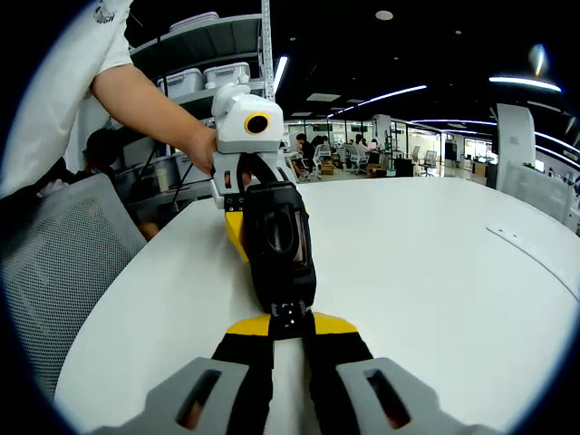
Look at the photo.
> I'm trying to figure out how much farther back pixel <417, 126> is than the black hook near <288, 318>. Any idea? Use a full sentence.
Along the optical axis, pixel <417, 126> lies beyond the black hook near <288, 318> by 454.1 cm.
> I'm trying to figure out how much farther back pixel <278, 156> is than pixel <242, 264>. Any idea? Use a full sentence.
Along the optical axis, pixel <278, 156> lies beyond pixel <242, 264> by 4.1 cm.
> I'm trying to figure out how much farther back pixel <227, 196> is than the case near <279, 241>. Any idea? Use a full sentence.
Along the optical axis, pixel <227, 196> lies beyond the case near <279, 241> by 6.8 cm.
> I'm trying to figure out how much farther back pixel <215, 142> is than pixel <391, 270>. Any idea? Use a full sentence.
Along the optical axis, pixel <215, 142> lies beyond pixel <391, 270> by 5.9 cm.
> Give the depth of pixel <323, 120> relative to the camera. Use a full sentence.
Relative to the camera, pixel <323, 120> sits at a depth of 512.2 cm.
